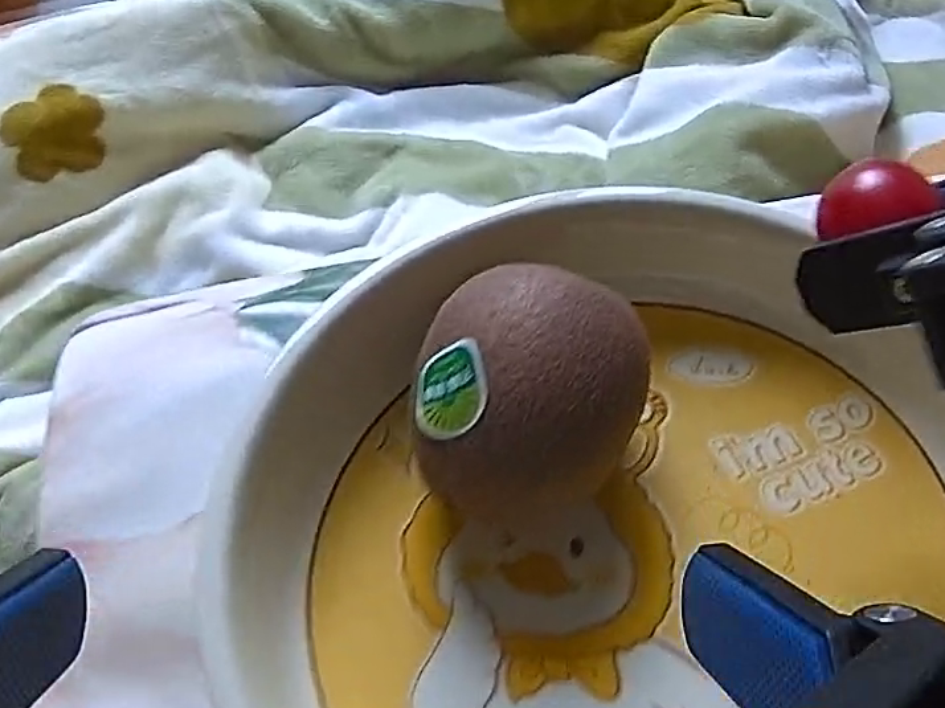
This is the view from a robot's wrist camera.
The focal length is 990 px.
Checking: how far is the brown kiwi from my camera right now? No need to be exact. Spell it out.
twenty centimetres

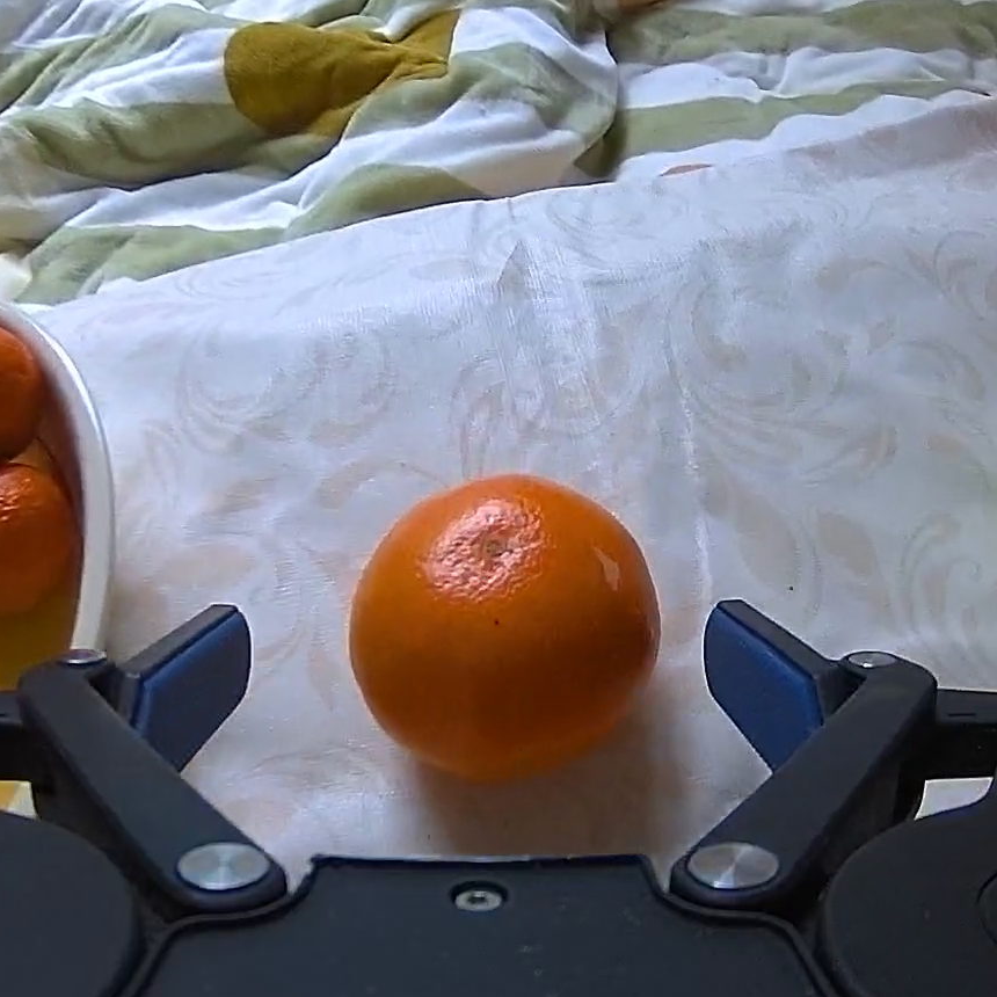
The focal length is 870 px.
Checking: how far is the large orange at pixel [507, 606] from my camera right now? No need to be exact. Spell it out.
thirteen centimetres

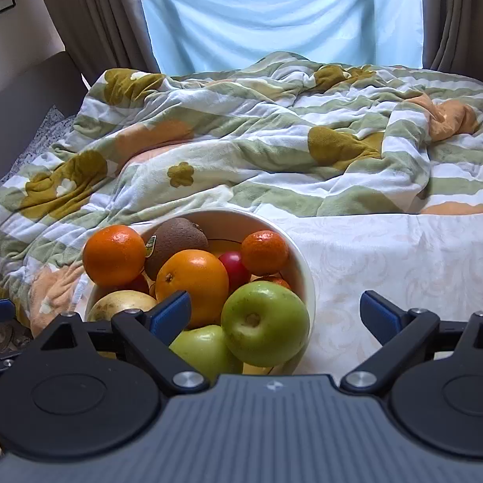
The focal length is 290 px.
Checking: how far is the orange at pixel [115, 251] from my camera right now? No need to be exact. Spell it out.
twenty centimetres

